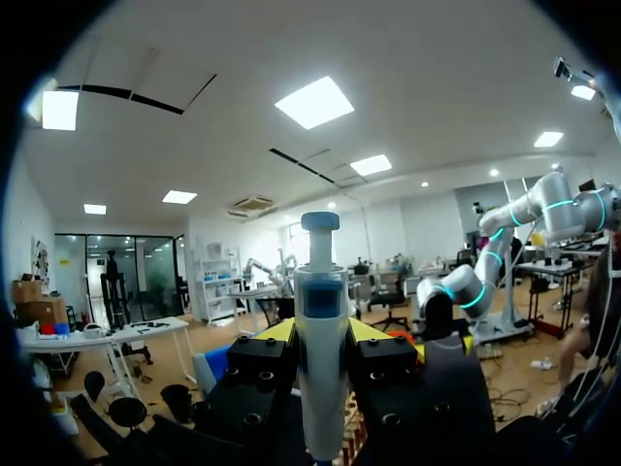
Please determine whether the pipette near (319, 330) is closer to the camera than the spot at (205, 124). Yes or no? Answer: Yes
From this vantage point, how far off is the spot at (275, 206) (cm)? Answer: 487.6
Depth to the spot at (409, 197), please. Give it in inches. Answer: 202.3
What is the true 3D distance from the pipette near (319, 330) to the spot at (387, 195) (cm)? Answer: 515.2
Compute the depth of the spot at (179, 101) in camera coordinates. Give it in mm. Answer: 1148
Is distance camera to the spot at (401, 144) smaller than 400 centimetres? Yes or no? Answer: Yes
